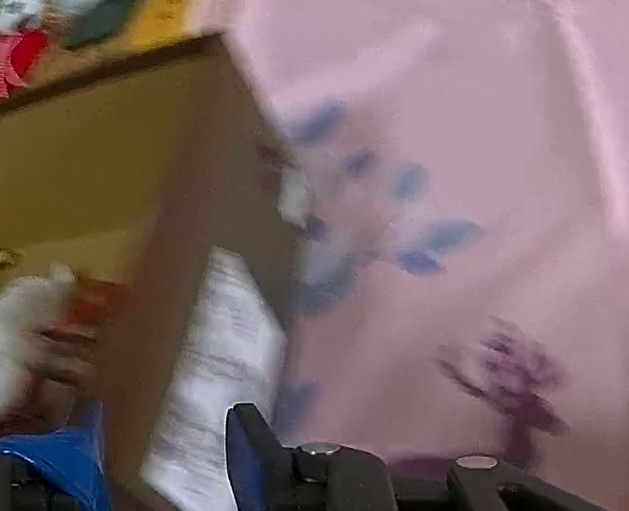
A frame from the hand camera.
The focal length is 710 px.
Between the spot at pixel (221, 385) and the pink cloth at (509, 77), the one more in the foreground is the spot at pixel (221, 385).
Between the spot at pixel (384, 366) and the spot at pixel (1, 259), the one more in the foreground is the spot at pixel (384, 366).
Between the spot at pixel (128, 167) and the spot at pixel (148, 421), the one more in the foreground is the spot at pixel (148, 421).
Between the spot at pixel (201, 40) and the spot at pixel (78, 29), the one more in the foreground is the spot at pixel (201, 40).
The direct distance between the spot at pixel (148, 421) and the pink cloth at (509, 77) works out to 28 centimetres.
Between the spot at pixel (384, 366) and the spot at pixel (1, 259), the distance is 27 centimetres.
